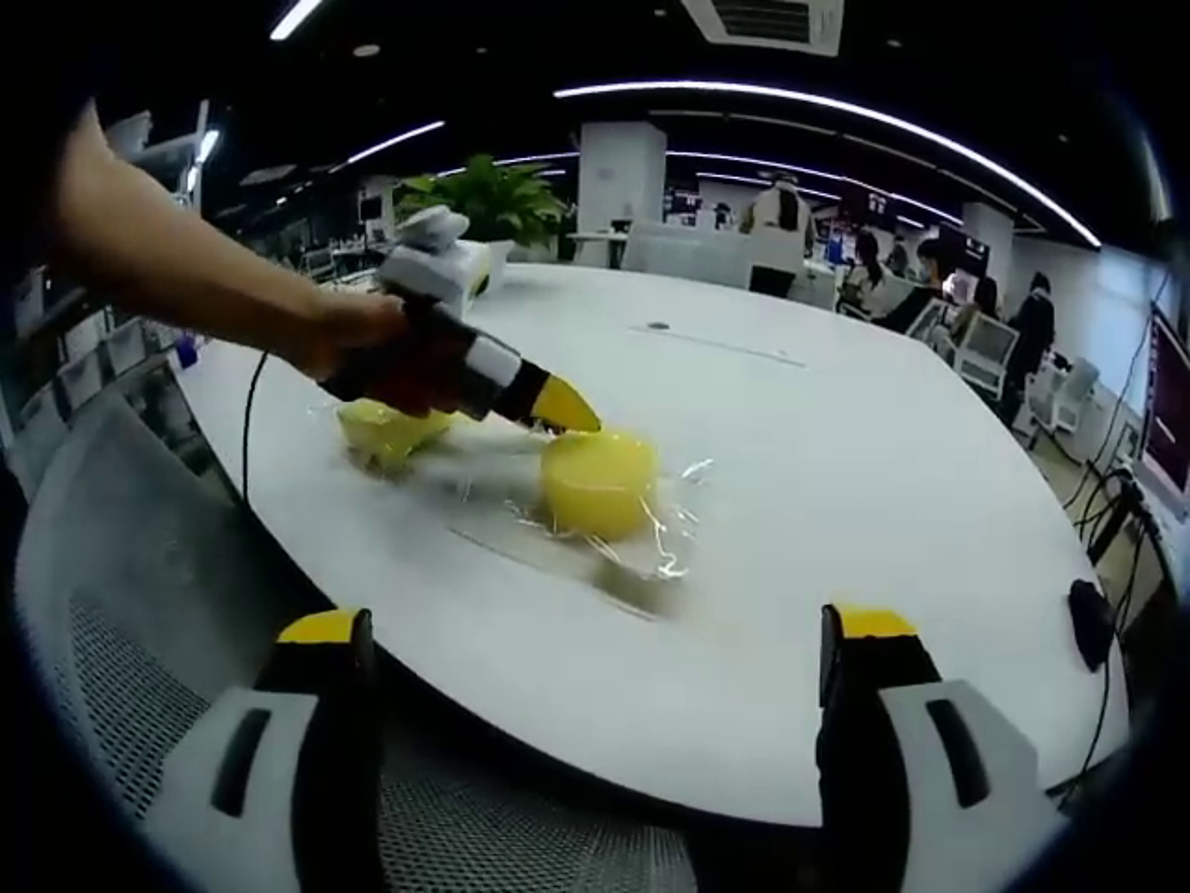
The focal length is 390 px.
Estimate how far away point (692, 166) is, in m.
4.68
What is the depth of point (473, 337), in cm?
22.7
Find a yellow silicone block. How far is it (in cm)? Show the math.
Position in the image: (597, 475)
Opposite edges: (543, 485), (655, 485)
Size in the image = 655 - 543 = 112 px
True size ≈ 6.7 cm
Distance from the camera = focal length · true size / size in the image = 390 · 6.7 / 112 = 23.3 cm
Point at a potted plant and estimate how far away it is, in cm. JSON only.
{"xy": [510, 203], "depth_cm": 69.8}
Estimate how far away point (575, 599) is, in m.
0.20
